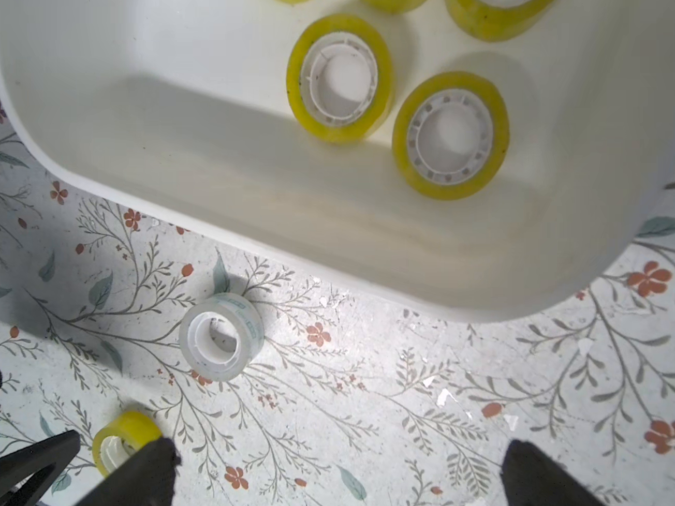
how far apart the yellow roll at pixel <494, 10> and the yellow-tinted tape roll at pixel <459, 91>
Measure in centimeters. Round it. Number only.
3

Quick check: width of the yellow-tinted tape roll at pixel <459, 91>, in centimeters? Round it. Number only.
5

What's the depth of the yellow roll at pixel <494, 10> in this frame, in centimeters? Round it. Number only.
14

